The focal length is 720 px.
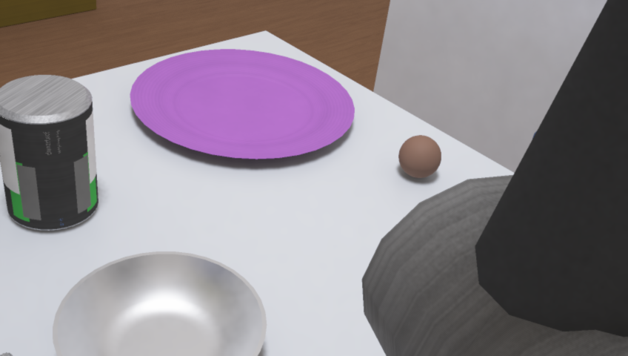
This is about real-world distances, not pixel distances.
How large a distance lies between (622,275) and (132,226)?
452mm

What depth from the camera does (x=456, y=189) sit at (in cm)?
32.4

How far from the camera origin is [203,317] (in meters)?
0.531

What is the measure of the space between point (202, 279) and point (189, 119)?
0.865ft

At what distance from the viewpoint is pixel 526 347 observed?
0.258 metres

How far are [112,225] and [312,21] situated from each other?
209.8cm

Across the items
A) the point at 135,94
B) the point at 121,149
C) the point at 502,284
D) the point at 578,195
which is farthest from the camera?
the point at 135,94

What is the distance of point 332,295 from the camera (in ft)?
1.884

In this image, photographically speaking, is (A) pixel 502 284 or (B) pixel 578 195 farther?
(A) pixel 502 284

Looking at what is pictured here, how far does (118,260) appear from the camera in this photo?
52.9cm

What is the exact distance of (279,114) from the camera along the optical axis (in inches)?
31.25

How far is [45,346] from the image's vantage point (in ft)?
1.635

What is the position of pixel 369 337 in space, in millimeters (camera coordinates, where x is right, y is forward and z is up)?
(42, 541, -120)

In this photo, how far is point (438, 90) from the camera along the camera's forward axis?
1152 millimetres

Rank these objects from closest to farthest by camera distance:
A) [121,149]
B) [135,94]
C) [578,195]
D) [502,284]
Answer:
[578,195]
[502,284]
[121,149]
[135,94]

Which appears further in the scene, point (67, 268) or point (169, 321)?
point (67, 268)

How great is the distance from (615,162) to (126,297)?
388mm

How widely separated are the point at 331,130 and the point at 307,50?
1679 millimetres

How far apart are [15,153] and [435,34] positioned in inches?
28.95

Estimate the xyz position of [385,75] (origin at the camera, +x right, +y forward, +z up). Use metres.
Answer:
(0.122, 1.226, 0.174)

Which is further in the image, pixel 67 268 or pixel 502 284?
pixel 67 268

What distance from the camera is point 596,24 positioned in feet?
0.815

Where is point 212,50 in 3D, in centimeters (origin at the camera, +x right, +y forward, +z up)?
(-12.5, 88.2, 15.6)
